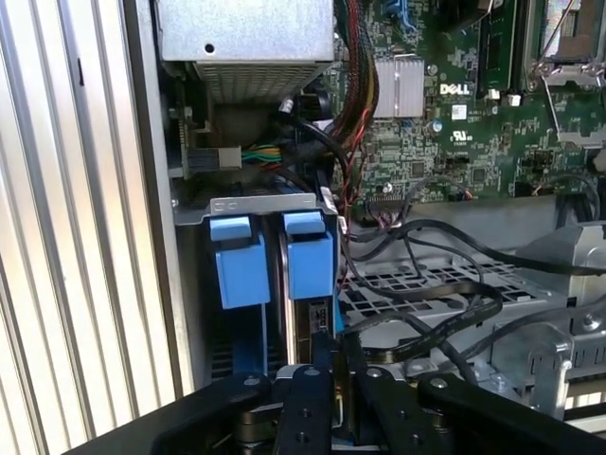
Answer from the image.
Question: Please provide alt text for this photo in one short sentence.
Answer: A black robotic gripper reaches into an open Dell computer case containing blue drive holders, cables and a green circuit board.

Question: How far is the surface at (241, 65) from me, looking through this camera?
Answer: Roughly 13.8 cm from the viewpoint.

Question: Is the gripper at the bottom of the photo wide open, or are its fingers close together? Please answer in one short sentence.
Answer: The fingers of the gripper are close together, so it appears closed or nearly closed.

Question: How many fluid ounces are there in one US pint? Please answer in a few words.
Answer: 16 US fluid ounces

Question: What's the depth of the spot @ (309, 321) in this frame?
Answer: Estimated at 17.9 cm.

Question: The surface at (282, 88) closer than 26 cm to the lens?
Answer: Yes.

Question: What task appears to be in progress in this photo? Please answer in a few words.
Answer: Disassembling or servicing a desktop computer

